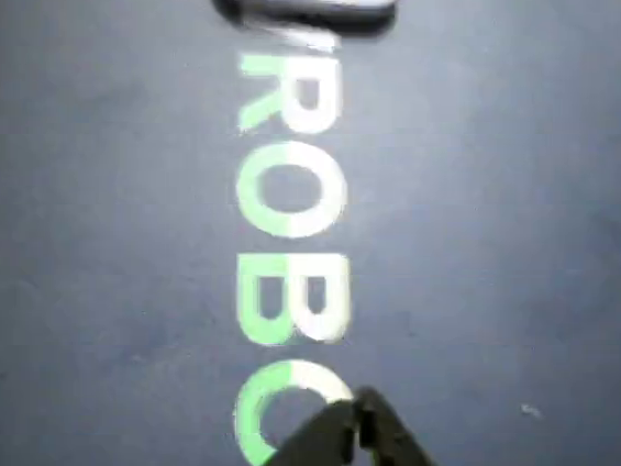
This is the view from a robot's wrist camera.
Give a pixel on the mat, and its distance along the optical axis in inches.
(88, 251), 4.9 inches

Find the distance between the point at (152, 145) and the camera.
roughly 5.3 inches

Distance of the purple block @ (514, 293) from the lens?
purple block not found

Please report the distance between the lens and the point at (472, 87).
roughly 6.5 inches

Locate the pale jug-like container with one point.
no pale jug-like container in this image

